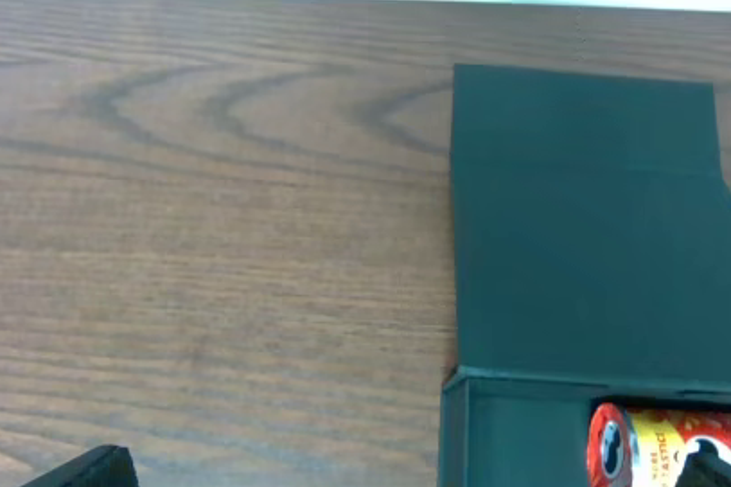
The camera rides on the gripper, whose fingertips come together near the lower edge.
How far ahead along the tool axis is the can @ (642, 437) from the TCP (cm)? Close to 17.1 cm.
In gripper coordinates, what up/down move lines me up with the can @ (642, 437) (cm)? You'd move 14.4 cm down.
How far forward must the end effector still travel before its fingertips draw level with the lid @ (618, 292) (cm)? About 23.2 cm along the axis.
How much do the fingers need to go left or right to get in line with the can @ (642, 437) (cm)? Something like 13.0 cm right.
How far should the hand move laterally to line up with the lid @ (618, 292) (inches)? Probably 5.0 in right.
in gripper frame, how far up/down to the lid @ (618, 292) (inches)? Move the gripper 3.5 in down.
